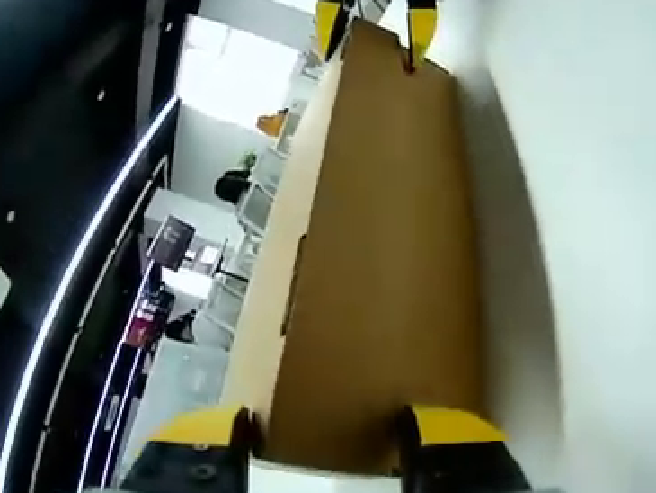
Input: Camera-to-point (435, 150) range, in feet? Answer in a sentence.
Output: Measured from the camera, point (435, 150) is 0.7 ft away.
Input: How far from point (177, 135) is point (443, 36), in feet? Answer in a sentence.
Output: The distance from point (443, 36) to point (177, 135) is 19.8 ft.
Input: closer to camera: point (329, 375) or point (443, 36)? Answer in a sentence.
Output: Between point (329, 375) and point (443, 36), the one closer to the camera is point (329, 375).
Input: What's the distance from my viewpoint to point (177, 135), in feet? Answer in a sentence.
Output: The scene depth at point (177, 135) is 18.3 ft.
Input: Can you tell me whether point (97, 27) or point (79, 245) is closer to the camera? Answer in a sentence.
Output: Between point (97, 27) and point (79, 245), the lens is nearest to point (97, 27).
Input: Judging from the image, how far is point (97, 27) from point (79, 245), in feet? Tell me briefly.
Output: Straight-line distance, point (97, 27) to point (79, 245): 7.7 ft.
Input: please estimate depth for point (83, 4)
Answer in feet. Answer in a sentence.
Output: From the viewpoint of this photo, point (83, 4) is 7.1 ft away.
